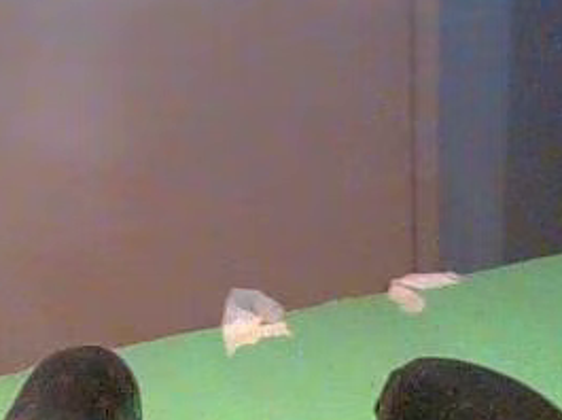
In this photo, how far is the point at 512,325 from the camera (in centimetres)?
55.7

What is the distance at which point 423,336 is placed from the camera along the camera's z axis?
55.6 cm

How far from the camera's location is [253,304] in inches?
23.20

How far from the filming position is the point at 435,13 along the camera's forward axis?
1.103m

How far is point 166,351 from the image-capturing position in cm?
56.5

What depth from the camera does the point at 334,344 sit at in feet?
1.816

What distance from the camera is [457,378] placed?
9.0 centimetres

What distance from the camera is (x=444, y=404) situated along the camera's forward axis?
0.086m
